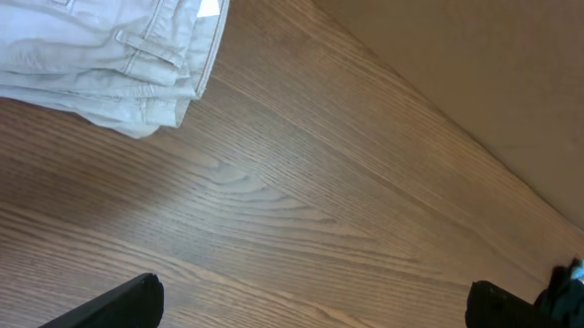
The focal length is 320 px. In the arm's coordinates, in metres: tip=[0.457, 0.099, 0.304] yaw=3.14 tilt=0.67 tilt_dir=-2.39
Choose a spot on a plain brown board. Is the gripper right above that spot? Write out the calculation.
Plain brown board: at (518, 64)
Where the gripper would land: (178, 203)
Gap right in the picture ≈ 0.360 m
Gap up in the picture ≈ 0.170 m
Picture right, in the arm's axes = (cos(yaw), sin(yaw)) = (cos(3.14), sin(3.14)) = (-1.000, 0.002)
Picture up, in the arm's axes = (-sin(yaw), cos(yaw)) = (-0.002, -1.000)
Move = gap right × picture right + gap up × picture up = 0.360 × (-1.000, 0.002) + 0.170 × (-0.002, -1.000) = (-0.360, -0.169) m
Goal = tip + move = (0.457, 0.099) + (-0.360, -0.169) = (0.097, -0.070) m
Distance to move = √((-0.360)² + (-0.169)²) = 0.398 m
Lined up (within 0.02 m)? 0.398 ≥ 0.02, so no
